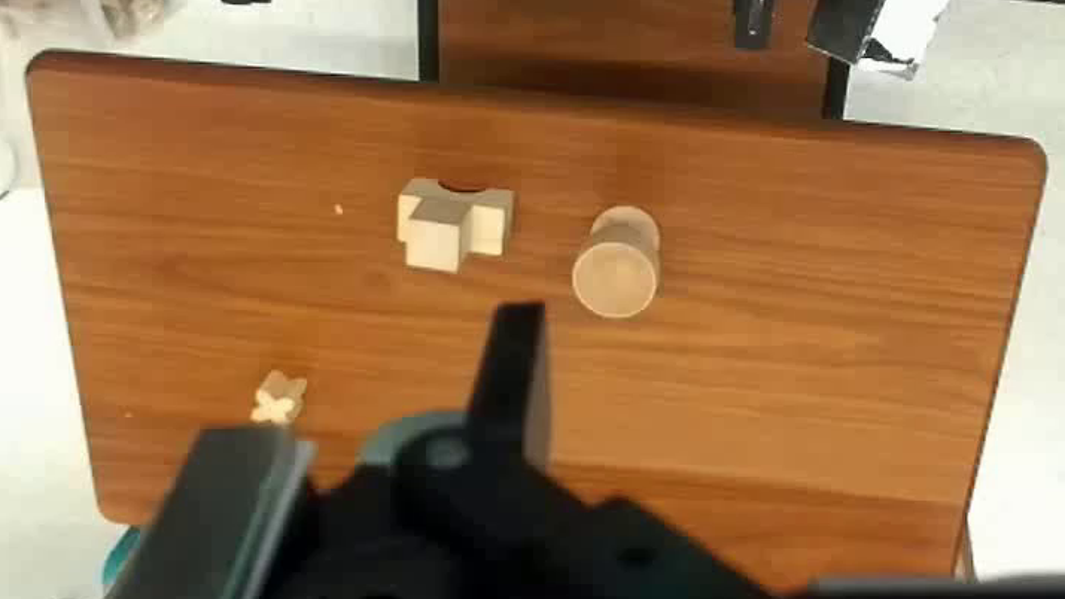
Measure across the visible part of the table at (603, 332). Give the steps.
True size ≈ 59.2 cm
Endpoints: (60, 280), (1000, 371)
Size in pixels = sqrt((1000 - 60)^2 + (371 - 280)^2) = 944 px
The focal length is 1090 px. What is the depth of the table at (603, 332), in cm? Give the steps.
Depth = focal length * true size / size in pixels = 1090 * 59.2 / 944 = 68.4 cm
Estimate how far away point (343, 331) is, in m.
0.695
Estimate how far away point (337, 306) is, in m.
0.687
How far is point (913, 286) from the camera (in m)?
0.639
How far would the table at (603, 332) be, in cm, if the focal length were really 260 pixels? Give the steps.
Depth = focal length * true size / size in pixels = 260 * 59.2 / 944 = 16.3 cm
